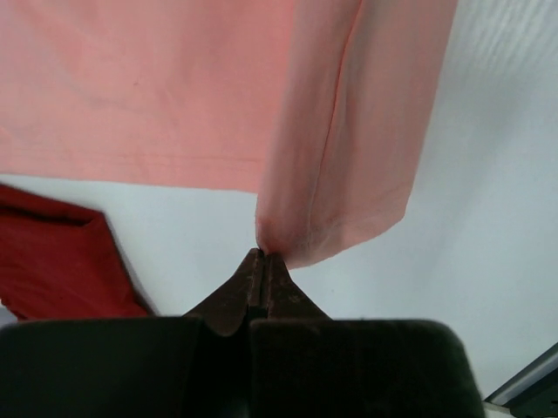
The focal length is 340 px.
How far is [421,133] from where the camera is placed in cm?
16.3

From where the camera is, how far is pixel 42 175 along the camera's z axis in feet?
0.877

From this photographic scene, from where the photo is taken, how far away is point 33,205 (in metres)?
0.288

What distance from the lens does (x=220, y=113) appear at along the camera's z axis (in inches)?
7.31

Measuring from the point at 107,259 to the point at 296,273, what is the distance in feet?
0.561

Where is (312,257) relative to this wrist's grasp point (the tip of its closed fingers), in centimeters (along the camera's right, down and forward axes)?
(2.1, 0.5, 2.0)

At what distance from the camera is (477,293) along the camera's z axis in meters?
0.230

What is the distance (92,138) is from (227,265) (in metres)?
0.138

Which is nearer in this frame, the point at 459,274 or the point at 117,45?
the point at 117,45

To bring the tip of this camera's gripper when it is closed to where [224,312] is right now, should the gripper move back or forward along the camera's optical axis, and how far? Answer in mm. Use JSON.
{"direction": "back", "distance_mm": 71}

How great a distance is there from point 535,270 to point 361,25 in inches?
6.93

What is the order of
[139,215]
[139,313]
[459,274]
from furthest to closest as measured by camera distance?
[139,313], [139,215], [459,274]

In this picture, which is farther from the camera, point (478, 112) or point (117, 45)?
point (117, 45)

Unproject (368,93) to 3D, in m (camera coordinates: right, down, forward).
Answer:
(0.039, -0.054, 0.151)

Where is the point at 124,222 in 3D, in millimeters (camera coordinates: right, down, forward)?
(-132, 7, 285)

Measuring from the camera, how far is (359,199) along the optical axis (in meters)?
0.179

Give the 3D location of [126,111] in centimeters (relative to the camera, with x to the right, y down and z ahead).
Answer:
(-9.2, -6.1, 20.2)

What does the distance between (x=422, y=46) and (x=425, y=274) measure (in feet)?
0.491

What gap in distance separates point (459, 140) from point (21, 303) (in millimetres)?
503

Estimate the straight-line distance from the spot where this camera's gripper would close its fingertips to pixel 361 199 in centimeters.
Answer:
6.1

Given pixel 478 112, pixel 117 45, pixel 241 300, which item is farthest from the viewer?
pixel 117 45

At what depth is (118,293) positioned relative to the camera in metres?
0.330

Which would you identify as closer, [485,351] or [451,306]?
[451,306]

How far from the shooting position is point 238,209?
0.237 meters

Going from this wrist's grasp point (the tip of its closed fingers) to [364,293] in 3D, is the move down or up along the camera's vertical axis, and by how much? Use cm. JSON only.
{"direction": "down", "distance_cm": 4.6}

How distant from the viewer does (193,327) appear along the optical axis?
0.039 meters

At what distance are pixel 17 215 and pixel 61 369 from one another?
1.079ft
